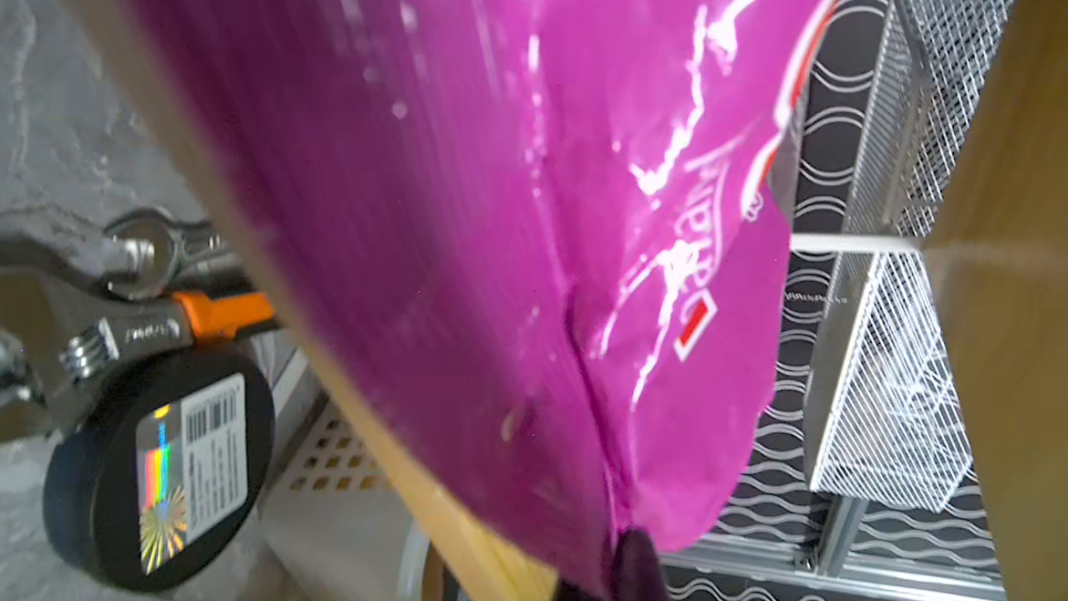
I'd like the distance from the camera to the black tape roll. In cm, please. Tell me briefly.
The black tape roll has a depth from the camera of 22.7 cm.
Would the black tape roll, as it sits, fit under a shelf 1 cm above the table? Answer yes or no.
no
